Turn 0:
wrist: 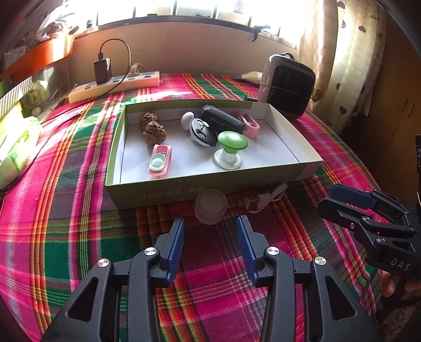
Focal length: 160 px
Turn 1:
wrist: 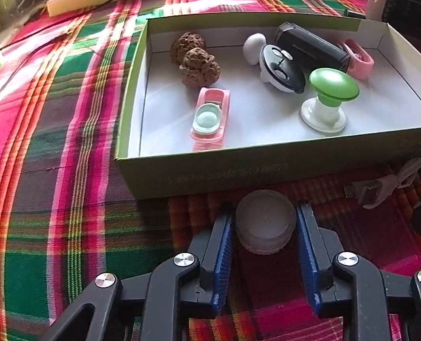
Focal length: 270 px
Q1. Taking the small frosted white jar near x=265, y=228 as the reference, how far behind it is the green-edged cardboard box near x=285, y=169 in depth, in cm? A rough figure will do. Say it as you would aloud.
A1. Two centimetres.

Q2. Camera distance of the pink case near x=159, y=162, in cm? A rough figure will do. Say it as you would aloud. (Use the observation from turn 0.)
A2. Fourteen centimetres.

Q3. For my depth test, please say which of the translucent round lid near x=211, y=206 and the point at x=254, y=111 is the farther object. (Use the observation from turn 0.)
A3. The point at x=254, y=111.

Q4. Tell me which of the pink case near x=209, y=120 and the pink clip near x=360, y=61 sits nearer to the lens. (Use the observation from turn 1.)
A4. The pink case.

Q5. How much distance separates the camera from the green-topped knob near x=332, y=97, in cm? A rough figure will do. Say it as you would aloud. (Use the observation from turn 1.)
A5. Fourteen centimetres.

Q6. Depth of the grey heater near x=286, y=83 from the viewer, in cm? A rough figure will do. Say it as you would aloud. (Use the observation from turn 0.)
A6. Twenty-five centimetres.

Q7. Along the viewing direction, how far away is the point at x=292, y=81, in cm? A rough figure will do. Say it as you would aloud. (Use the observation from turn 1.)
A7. Seventeen centimetres.

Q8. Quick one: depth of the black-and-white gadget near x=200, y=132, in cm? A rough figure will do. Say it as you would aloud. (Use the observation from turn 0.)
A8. Nineteen centimetres.

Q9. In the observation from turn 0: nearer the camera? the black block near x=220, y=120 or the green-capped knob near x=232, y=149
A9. The green-capped knob.

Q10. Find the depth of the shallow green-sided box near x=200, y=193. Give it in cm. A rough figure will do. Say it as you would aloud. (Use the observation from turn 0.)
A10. Fourteen centimetres.

